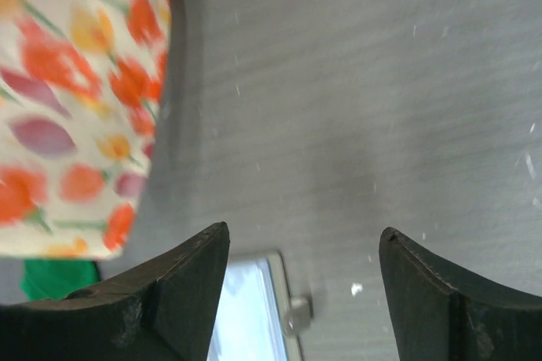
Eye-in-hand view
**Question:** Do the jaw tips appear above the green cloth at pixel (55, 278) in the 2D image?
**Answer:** Yes.

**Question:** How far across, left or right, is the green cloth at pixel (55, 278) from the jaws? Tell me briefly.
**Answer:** Probably 26.3 centimeters to the left.

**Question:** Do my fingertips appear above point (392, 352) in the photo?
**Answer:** Yes.

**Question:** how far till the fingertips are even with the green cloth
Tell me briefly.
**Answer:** 7.6 centimeters more.

